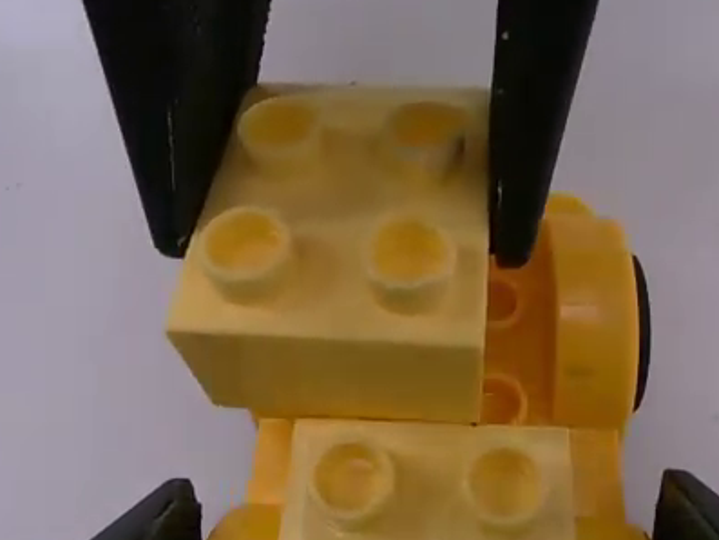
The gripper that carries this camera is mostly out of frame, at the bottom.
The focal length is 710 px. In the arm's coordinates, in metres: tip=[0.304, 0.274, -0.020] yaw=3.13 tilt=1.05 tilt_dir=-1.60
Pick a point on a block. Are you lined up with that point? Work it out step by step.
Block: pixel (332, 298)
Where the gripper would land, going straight down: (429, 517)
Gap right in the picture ≈ -0.009 m
Gap up in the picture ≈ 0.012 m
Picture right, in the arm's axes = (cos(yaw), sin(yaw)) = (cos(3.13), sin(3.13)) = (-1.000, 0.012)
Picture up, in the arm's axes = (-sin(yaw), cos(yaw)) = (-0.012, -1.000)
Move = gap right · picture right + gap up · picture up = -0.009 · (-1.000, 0.012) + 0.012 · (-0.012, -1.000) = (0.009, -0.012) m
Target = tip + move = (0.304, 0.274) + (0.009, -0.012) = (0.313, 0.262) m
Length of the move = √(0.009² + (-0.012)²) = 0.015 m
Lined up (within 0.02 m)? 0.015 < 0.02, so yes
